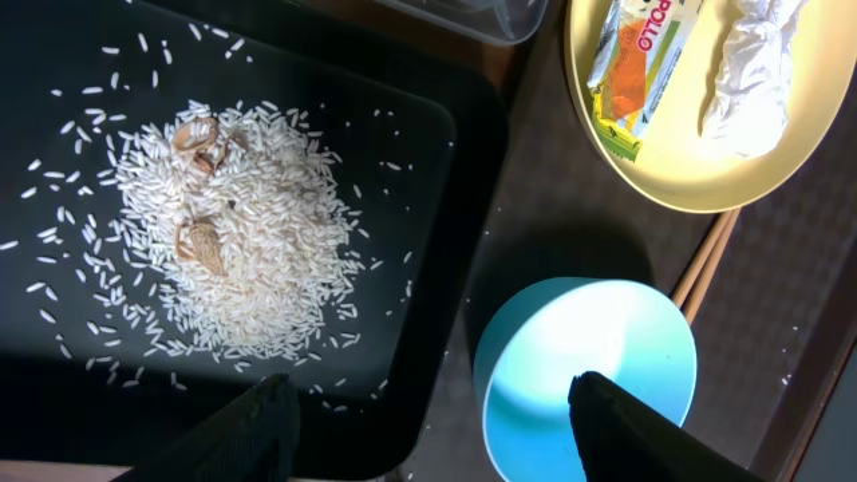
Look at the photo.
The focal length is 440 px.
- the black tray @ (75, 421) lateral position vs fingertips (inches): 5.8 to the left
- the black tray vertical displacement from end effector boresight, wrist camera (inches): 2.9 down
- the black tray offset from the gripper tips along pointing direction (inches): 2.2
